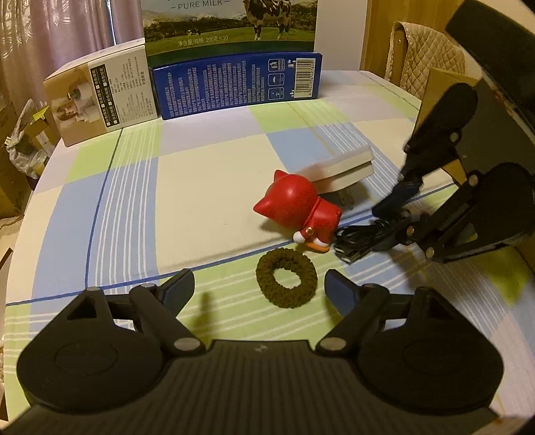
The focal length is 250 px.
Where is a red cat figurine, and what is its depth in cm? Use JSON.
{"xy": [292, 203], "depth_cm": 18.7}
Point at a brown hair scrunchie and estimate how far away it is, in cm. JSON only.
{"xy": [281, 296], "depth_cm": 17.0}
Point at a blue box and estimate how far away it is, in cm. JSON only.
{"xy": [212, 83], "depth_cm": 34.0}
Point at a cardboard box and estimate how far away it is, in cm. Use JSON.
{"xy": [183, 30], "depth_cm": 26.8}
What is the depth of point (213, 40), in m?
0.294
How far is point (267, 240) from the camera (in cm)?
20.6
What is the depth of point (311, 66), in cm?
35.9
